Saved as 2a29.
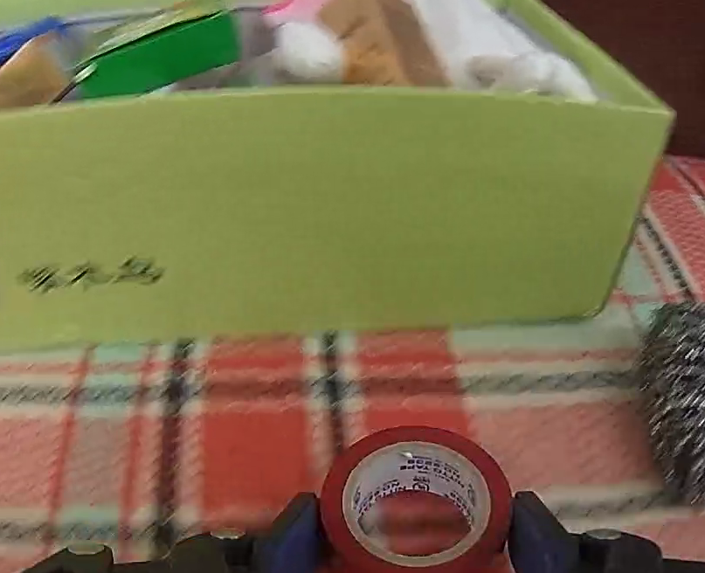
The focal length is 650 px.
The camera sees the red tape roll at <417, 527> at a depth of 158 mm.
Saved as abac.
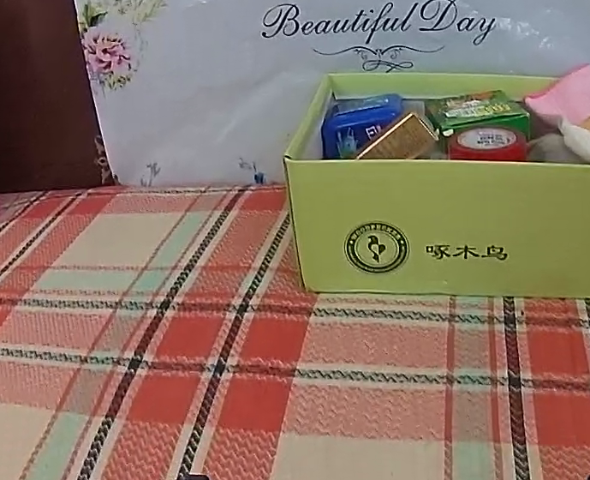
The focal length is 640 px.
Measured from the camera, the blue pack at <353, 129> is 423 mm away.
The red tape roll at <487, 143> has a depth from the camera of 361 mm.
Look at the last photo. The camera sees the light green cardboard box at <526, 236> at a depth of 335 mm.
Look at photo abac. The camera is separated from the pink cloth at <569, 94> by 419 mm.
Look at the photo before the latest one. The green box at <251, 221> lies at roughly 186 mm from the camera.
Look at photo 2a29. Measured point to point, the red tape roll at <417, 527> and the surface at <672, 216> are 224 mm apart.
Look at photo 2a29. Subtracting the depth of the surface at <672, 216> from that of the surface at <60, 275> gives -111 mm.
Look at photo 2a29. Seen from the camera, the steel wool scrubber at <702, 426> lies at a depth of 168 mm.
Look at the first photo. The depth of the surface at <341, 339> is 219 mm.
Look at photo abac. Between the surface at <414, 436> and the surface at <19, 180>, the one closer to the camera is the surface at <414, 436>.
